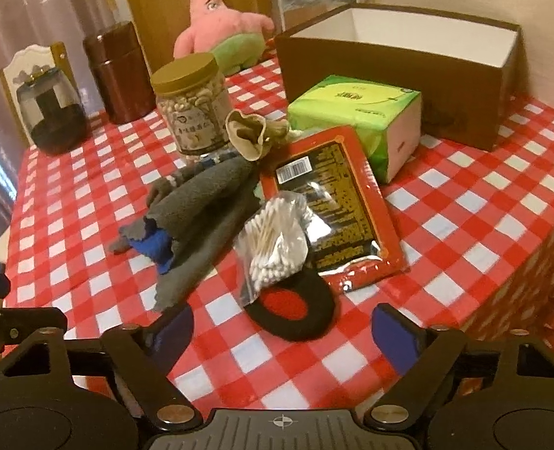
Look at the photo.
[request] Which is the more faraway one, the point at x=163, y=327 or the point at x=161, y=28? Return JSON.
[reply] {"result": "point at x=161, y=28"}
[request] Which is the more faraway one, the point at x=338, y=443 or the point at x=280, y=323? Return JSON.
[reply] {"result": "point at x=280, y=323"}
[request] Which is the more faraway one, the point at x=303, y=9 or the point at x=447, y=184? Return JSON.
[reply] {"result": "point at x=303, y=9"}
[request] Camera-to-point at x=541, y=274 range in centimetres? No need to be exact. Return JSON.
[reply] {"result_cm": 36}
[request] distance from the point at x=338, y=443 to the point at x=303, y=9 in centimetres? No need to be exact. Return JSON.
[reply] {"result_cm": 86}
